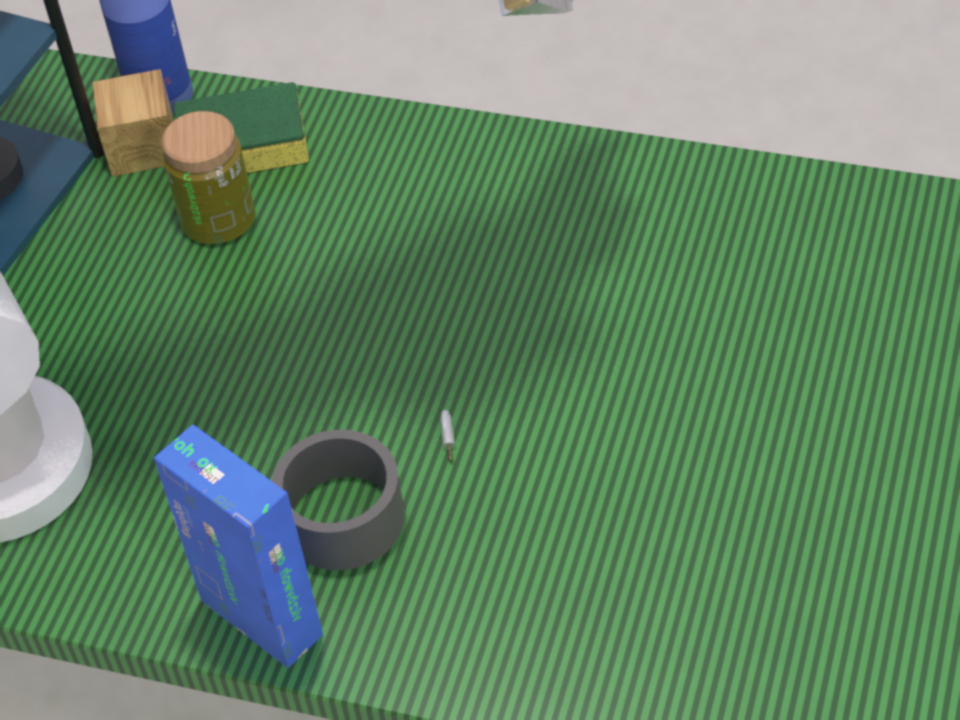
Which has the larger depth value, the plug near (447,433) or the box near (240,544)?
plug
Which has the larger depth value, the cube near (132,120) or the point at (287,75)?
point at (287,75)
Which has the larger depth value, the point at (148,61) or the point at (547,675)?
point at (148,61)
Which has the larger depth value, the point at (126,21) or the point at (247,609)?
point at (126,21)
Depth reading at the point at (18,240) in meters? Leave out the unit.
1.74
Give me the direct distance from the box near (240,544) to the cube near (132,120). (Unit: meters) Leave out the unit.
0.52
The point at (152,55) — depth in meters? Leave out the unit.
1.78
